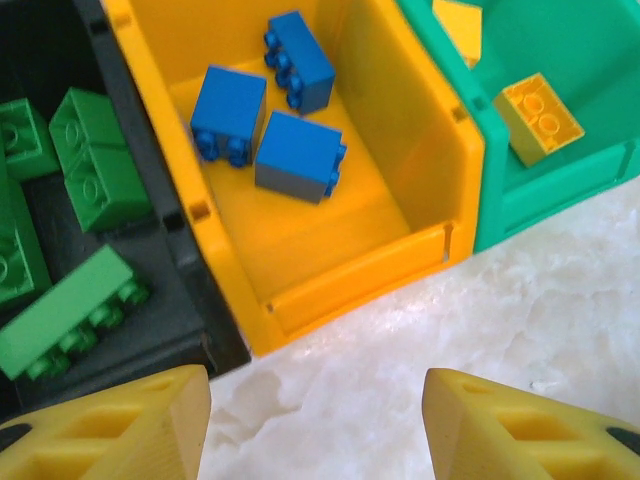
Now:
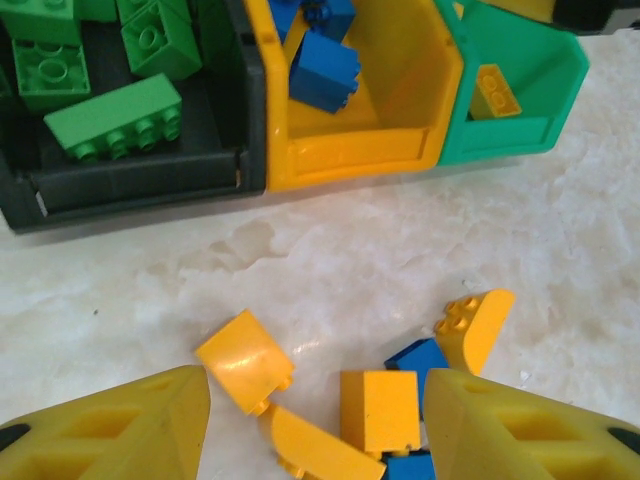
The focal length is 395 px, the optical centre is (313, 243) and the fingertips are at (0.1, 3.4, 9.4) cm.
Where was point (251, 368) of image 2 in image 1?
out of view
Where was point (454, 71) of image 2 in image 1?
[472, 154]
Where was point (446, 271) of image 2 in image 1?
[506, 375]
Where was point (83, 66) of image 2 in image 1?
[22, 257]
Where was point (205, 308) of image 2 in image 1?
out of view
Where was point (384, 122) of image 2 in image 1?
[396, 198]
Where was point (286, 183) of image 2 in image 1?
[277, 345]
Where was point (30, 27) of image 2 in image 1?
out of view
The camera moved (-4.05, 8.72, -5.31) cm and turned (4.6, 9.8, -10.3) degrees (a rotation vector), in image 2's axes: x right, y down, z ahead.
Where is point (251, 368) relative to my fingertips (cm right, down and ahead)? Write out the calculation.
Same point in image 1: out of view, so can't triangulate
Depth ≈ 18.6 cm
Right of the camera = (x − centre x) × depth / focal length = (251 − 313) × 18.6 / 395 = -2.9 cm
Down from the camera = (y − centre y) × depth / focal length = (368 − 243) × 18.6 / 395 = 5.9 cm
From the fingertips = (right, down, depth) − fingertips = (-2.9, 5.9, 18.6) − (0.1, 3.4, 9.4) = (-3.0, 2.5, 9.2) cm
Is that point where the fingertips would close? no
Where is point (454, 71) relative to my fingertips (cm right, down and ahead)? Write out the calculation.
Same point in image 1: (472, 154)
Lens distortion: small
With the camera's turn undone = (472, 154) rotated by (-4.6, -9.8, 10.3) degrees = (406, 212)
Disparity in y = 212 − 71 = 141 px
Pixels from centre = 212 − 243 = -31 px
Depth = (focal length × move down − pixels from centre × move ahead) / disparity = (395 × 8.72 − (-31) × (-5.31)) / 141 = (3444.4 − 164.61) / 141 = 3279.79 / 141 = 23.3 cm
Right of the camera = (x − centre x) × depth / focal length = (454 − 313) × 23.3 / 395 = 8.3 cm
Down from the camera = (y − centre y) × depth / focal length = (71 − 243) × 23.3 / 395 = -10.1 cm
From the fingertips = (right, down, depth) − fingertips = (8.3, -10.1, 23.3) − (0.1, 3.4, 9.4) = (8.2, -13.5, 13.9) cm
Is that point where the fingertips would close? no
